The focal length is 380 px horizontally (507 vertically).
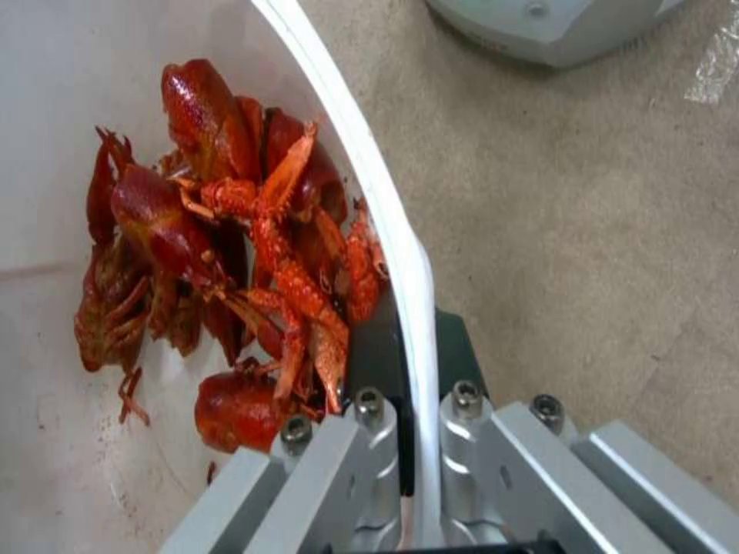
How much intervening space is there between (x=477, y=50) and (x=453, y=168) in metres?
0.180

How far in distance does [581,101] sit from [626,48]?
0.284 ft

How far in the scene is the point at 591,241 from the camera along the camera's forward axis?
660 mm

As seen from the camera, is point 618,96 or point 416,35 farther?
point 416,35

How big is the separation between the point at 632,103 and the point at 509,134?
197mm

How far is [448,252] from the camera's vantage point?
0.762 m

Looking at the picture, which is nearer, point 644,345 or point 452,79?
point 644,345

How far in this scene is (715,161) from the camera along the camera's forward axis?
58.7cm

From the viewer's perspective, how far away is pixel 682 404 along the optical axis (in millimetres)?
605

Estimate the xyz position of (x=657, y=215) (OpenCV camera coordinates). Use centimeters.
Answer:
(47.9, -7.8, 62.1)

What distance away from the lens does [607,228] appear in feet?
2.136

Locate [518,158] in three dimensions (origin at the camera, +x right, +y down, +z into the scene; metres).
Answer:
(0.284, -0.169, 0.715)

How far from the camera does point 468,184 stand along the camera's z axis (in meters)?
0.753

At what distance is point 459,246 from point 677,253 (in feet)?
1.163

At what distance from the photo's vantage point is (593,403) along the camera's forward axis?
65.2 centimetres

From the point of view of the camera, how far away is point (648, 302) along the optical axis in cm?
62.4

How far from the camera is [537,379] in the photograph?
0.689m

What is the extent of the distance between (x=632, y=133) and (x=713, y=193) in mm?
136

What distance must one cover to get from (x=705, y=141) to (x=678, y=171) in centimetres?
4.6

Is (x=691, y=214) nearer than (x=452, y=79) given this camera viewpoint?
Yes

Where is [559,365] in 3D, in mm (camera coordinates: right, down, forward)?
(342, 120, 675)
